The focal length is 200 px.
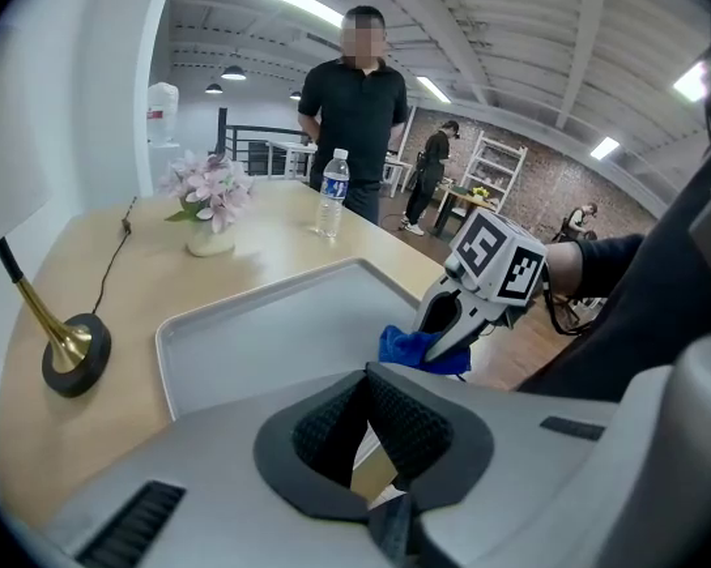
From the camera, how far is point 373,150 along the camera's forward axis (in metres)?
0.82

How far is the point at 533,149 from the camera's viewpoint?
8.531 feet

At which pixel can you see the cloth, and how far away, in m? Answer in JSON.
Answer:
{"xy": [404, 346], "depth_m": 0.236}

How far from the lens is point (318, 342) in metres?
0.27

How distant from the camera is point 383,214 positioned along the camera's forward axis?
10.045 feet

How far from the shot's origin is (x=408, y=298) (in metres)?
0.38

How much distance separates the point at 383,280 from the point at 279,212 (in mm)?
419

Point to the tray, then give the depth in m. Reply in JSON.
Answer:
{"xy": [271, 329], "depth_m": 0.269}

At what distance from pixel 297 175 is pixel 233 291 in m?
3.86

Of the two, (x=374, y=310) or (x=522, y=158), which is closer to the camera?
(x=374, y=310)

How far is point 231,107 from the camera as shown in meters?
3.44

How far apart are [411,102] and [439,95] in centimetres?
147.7

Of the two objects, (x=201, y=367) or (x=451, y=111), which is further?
(x=451, y=111)

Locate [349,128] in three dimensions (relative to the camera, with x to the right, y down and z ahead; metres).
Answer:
(-0.033, -0.706, 0.743)

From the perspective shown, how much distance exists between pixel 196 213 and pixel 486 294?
0.44 metres

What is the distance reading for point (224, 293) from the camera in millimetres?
307

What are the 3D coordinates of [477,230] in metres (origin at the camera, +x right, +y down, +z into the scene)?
(0.129, -0.055, 0.183)

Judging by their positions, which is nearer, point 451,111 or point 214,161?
point 214,161

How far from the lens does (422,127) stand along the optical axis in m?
3.91
